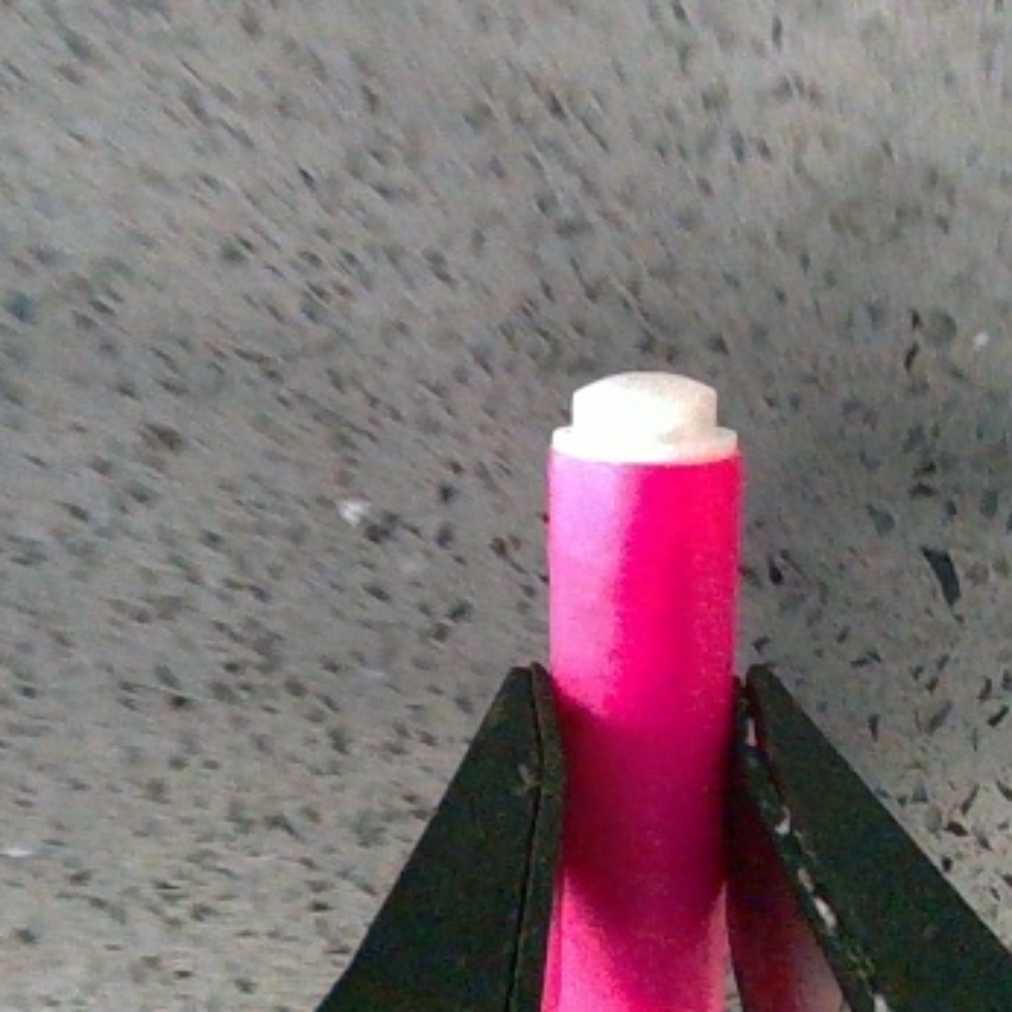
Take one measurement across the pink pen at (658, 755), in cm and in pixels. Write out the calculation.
True size: about 1.2 cm
Endpoints: (567, 753), (725, 758)
Size in pixels = sqrt((725 - 567)^2 + (758 - 753)^2) = 158 px
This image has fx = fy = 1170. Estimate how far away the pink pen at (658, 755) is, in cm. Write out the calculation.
Distance from the camera = focal length * true size / size in pixels = 1170 * 1.2 / 158 = 8.9 cm
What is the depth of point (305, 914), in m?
0.135
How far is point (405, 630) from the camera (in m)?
0.132
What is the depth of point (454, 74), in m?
0.129
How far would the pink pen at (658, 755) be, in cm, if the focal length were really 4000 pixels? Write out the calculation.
Distance from the camera = focal length * true size / size in pixels = 4000 * 1.2 / 158 = 30.4 cm
